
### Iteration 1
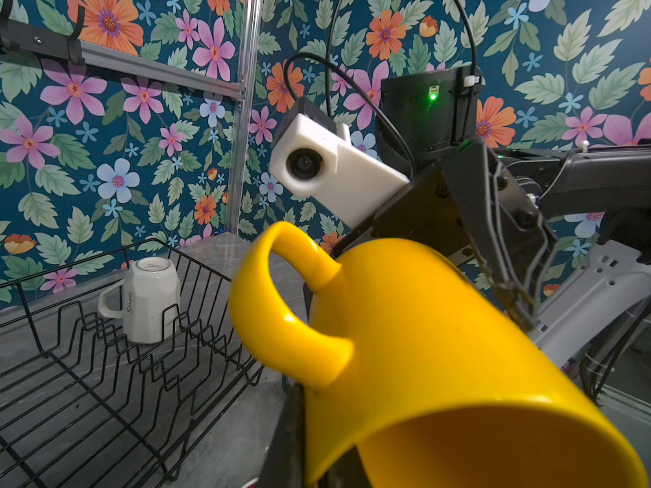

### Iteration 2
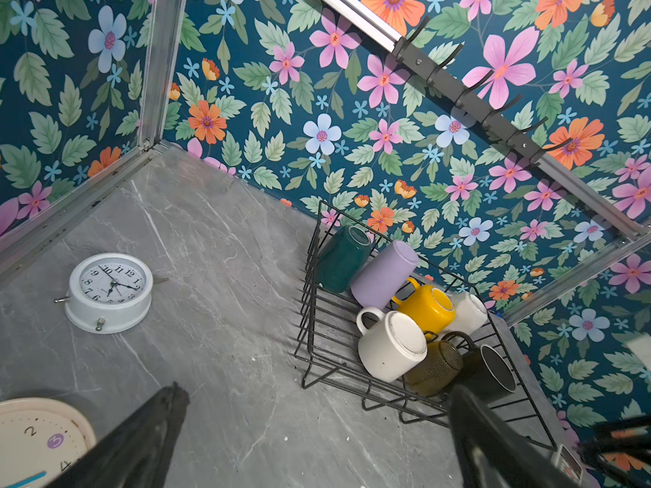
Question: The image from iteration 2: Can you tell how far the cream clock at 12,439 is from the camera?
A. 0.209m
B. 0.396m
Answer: A. 0.209m

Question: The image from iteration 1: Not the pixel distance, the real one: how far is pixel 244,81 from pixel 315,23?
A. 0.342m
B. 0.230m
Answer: B. 0.230m

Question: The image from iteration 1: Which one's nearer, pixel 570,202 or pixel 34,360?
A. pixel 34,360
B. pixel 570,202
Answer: B. pixel 570,202

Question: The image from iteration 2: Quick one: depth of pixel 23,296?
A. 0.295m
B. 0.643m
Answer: A. 0.295m

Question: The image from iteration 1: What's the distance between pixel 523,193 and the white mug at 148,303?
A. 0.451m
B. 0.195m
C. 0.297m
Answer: A. 0.451m

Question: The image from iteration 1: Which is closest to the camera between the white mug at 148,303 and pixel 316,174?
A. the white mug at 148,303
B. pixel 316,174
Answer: B. pixel 316,174

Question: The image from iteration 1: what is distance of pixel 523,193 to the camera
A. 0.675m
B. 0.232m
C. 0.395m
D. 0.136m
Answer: D. 0.136m

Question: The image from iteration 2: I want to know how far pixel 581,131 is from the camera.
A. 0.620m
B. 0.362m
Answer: A. 0.620m

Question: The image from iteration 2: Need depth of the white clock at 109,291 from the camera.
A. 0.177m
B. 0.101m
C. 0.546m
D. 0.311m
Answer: D. 0.311m

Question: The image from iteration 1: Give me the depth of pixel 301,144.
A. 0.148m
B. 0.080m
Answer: A. 0.148m

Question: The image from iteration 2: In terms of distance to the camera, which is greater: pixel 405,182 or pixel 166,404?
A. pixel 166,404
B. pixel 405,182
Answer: B. pixel 405,182

